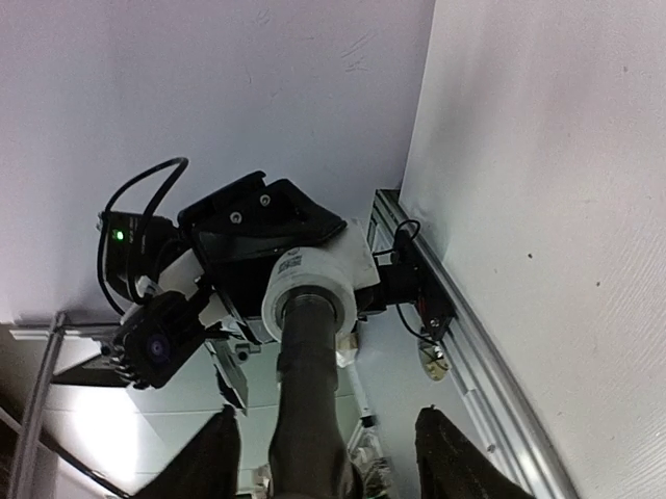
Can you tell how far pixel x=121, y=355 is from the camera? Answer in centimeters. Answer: Roughly 14.9 cm from the viewpoint.
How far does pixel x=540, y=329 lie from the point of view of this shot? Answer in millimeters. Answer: About 316 mm.
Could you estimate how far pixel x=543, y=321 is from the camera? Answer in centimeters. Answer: The depth is 31.2 cm.
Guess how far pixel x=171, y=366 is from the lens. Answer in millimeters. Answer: Looks like 169 mm.
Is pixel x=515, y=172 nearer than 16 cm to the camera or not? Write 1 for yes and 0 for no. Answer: 0
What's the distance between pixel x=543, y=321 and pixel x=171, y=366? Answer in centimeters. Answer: That's roughly 33.3 cm.
